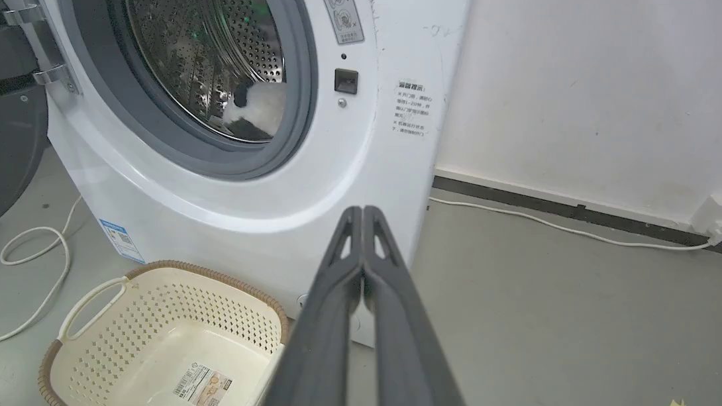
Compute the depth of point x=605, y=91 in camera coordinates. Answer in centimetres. around 68.1 cm
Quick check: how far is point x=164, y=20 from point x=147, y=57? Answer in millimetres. around 71 mm
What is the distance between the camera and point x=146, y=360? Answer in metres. around 0.549 m
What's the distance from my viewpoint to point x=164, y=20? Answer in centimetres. around 46.9 cm
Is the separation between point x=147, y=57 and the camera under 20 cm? no
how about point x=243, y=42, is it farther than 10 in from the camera yes
